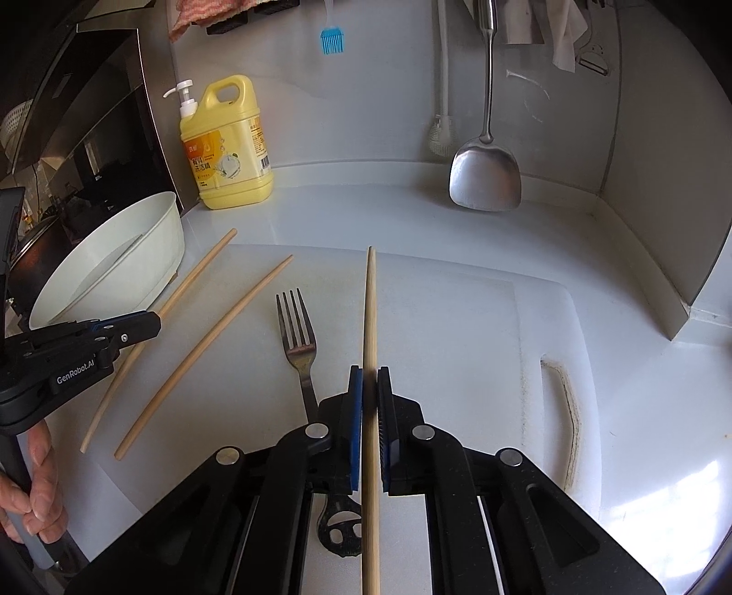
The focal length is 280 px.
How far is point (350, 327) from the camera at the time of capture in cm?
19.9

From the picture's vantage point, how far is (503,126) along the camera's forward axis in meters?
0.30

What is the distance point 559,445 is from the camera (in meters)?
0.13

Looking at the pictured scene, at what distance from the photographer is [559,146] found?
0.966ft

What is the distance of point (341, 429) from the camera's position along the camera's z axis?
0.08 metres

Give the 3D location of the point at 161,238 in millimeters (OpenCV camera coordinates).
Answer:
(-228, -83, 243)

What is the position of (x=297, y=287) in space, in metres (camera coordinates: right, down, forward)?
(-0.059, -0.022, 0.233)

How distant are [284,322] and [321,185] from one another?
1.026 ft

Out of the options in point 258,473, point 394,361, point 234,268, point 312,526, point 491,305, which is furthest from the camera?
point 234,268

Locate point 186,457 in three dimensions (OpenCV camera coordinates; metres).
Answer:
(-0.114, 0.091, 0.133)

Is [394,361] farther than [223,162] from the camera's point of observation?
No

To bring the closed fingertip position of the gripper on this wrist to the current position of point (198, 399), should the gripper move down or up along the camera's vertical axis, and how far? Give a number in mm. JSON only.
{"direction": "down", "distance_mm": 23}

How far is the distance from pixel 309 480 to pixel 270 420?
9.9 centimetres

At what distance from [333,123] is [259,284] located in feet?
0.98

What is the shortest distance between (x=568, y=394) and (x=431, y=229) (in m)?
0.22

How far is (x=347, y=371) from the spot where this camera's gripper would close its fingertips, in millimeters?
46

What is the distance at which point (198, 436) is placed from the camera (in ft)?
0.47

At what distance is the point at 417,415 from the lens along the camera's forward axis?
0.09 m

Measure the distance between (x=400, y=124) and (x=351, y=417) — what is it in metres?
0.41

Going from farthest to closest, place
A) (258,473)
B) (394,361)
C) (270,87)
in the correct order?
1. (270,87)
2. (394,361)
3. (258,473)

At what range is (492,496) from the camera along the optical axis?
6.1cm

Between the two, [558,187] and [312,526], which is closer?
[312,526]

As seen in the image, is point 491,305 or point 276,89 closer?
point 491,305

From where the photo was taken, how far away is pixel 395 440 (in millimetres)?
78

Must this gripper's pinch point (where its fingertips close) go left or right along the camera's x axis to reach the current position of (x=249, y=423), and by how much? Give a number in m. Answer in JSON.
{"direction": "left", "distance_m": 0.073}

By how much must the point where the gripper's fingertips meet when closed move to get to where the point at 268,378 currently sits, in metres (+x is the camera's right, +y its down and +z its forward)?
(-0.066, 0.006, 0.043)

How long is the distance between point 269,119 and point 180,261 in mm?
275
